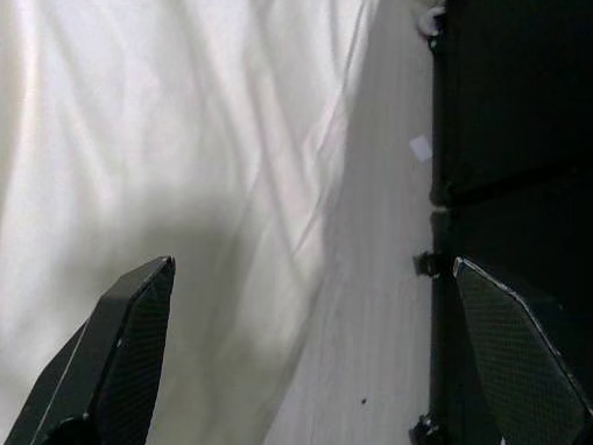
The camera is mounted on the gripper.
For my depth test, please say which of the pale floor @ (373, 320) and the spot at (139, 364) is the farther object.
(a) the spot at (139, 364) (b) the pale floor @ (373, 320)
(b)
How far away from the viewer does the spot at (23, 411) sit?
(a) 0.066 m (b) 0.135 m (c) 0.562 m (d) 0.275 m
(a)
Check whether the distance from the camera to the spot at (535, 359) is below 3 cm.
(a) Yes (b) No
(b)
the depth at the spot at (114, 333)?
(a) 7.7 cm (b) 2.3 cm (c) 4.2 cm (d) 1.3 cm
(a)
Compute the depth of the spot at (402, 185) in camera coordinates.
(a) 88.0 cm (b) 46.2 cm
(a)
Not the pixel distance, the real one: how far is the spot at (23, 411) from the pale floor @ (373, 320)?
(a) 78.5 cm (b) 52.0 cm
(a)
